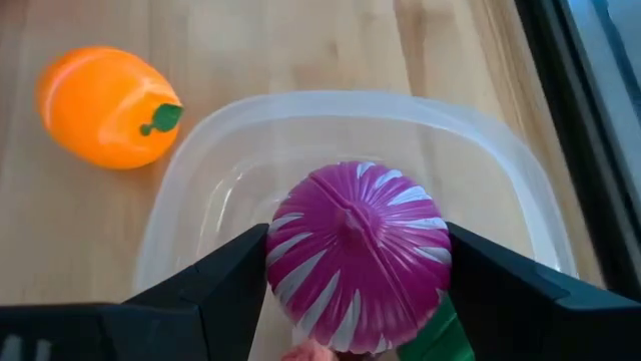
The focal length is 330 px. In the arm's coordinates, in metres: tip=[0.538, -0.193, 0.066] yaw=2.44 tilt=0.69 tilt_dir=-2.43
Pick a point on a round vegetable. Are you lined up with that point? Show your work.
Round vegetable: at (358, 255)
Going straight down, the gripper lands at: (360, 239)
Gap right in the image ≈ -0.006 m
Gap up in the image ≈ -0.008 m
Image right, in the arm's axes = (cos(yaw), sin(yaw)) = (cos(2.44), sin(2.44)) = (-0.764, 0.645)
Image up, in the arm's axes = (-sin(yaw), cos(yaw)) = (-0.645, -0.764)
Move = gap right * image right + gap up * image up = -0.006 * (-0.764, 0.645) + (-0.008) * (-0.645, -0.764) = (0.010, 0.002) m
Target = tip + move = (0.538, -0.193) + (0.010, 0.002) = (0.548, -0.191) m
Length of the move = sqrt(0.010^2 + 0.002^2) = 0.010 m
Lined up (within 0.02 m)? 0.010 < 0.02, so yes
